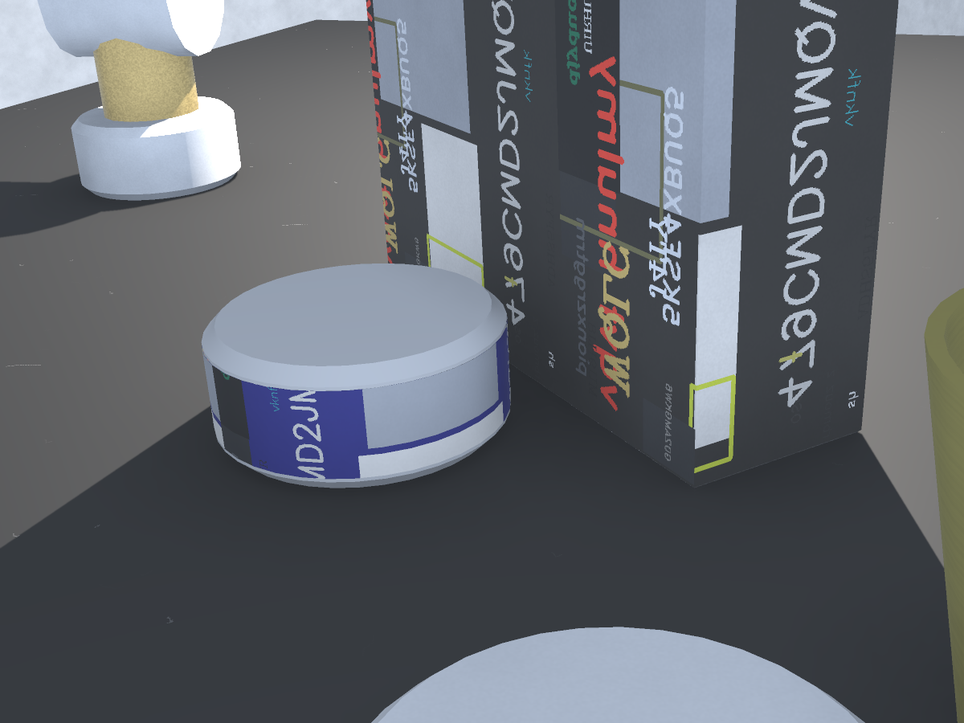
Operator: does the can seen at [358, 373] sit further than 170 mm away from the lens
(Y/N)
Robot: Y
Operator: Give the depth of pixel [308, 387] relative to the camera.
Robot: 304 mm
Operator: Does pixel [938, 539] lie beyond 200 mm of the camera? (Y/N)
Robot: Y
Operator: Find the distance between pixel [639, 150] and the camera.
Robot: 296 mm
